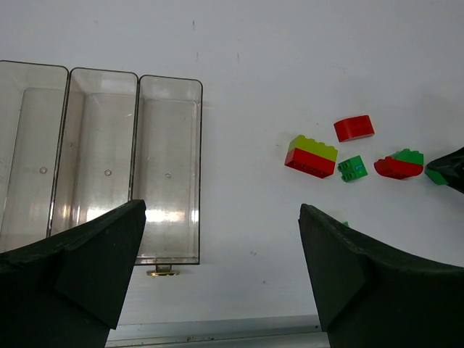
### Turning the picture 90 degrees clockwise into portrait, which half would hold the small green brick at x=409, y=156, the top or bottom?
bottom

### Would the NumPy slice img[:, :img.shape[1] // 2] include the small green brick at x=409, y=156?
no

